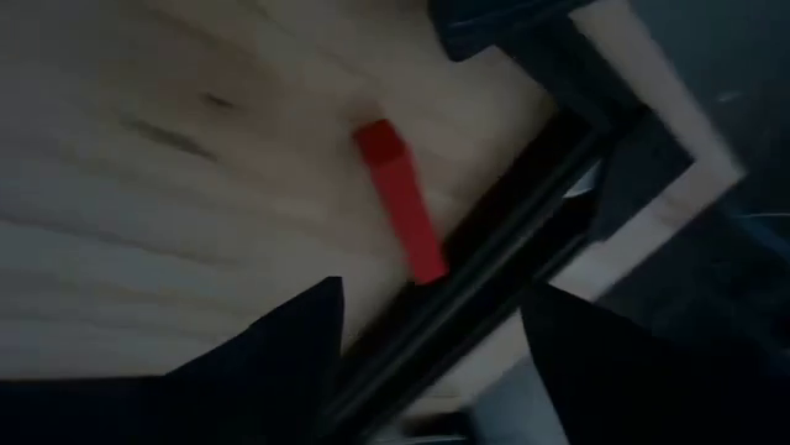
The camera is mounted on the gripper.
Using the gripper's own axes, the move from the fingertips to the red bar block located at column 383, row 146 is 1.6 cm left, 3.1 cm up and 5.3 cm forward.
